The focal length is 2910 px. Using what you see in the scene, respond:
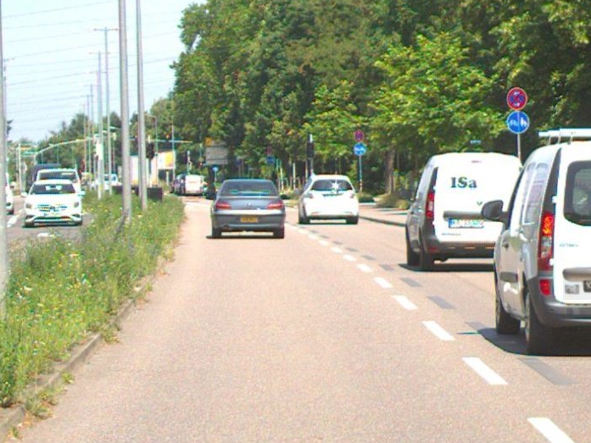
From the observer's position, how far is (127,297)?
29.8 meters

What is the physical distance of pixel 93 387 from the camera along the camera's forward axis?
20.2 meters

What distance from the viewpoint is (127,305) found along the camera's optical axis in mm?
28511

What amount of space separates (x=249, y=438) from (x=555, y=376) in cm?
532

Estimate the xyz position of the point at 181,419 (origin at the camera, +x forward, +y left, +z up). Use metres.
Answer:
(17.75, 0.69, -1.20)

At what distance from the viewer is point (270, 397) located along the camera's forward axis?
19.5m

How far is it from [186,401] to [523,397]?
226 cm

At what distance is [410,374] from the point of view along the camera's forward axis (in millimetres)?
21647

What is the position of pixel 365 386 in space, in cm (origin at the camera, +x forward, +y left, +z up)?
(2028, -49, -114)

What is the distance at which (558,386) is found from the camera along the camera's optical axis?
799 inches

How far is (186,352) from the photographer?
80.8 ft

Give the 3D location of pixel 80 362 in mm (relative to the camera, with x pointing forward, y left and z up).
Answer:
(21373, 1576, -1028)

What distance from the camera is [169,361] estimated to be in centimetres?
2340

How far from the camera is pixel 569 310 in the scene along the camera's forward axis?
2307 cm
